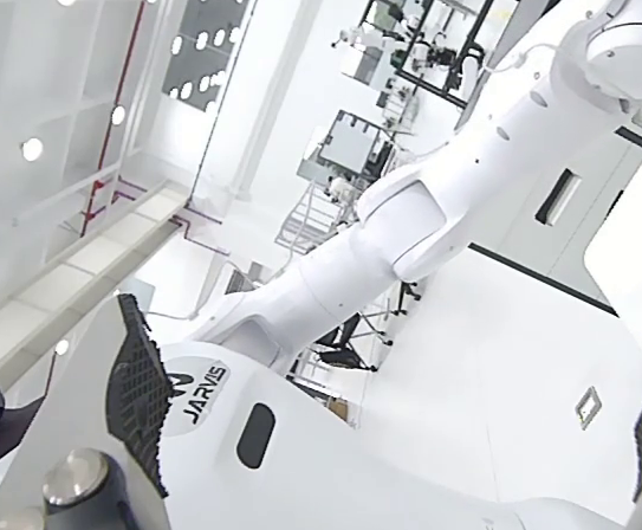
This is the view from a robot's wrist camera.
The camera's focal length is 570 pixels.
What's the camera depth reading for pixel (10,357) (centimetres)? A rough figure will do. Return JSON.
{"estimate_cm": 539}
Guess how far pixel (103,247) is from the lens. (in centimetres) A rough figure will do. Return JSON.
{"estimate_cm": 625}
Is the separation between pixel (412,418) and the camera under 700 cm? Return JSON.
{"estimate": true}
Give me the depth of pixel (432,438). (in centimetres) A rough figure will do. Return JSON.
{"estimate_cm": 361}
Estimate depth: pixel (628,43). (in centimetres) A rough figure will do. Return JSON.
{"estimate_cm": 38}
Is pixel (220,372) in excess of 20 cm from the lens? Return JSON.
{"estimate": true}
